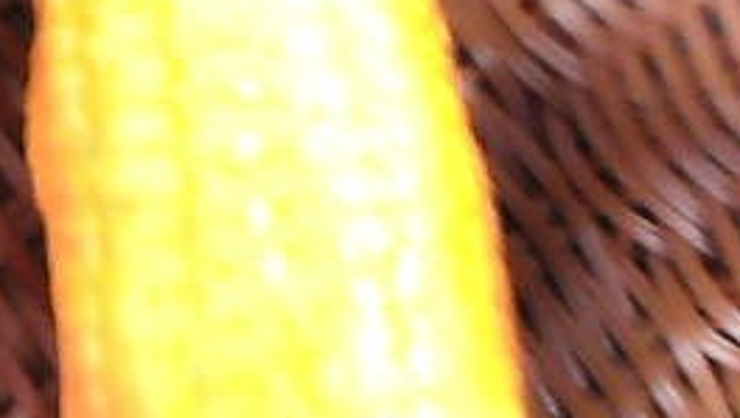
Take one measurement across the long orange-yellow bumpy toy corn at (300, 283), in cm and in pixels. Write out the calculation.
Real size: about 4.5 cm
Edges: (58, 314), (500, 258)
Apparent size = sqrt((500 - 58)^2 + (314 - 258)^2) = 446 px
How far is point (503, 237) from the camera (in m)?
0.165
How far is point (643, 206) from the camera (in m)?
0.164
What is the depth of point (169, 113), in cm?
11.9
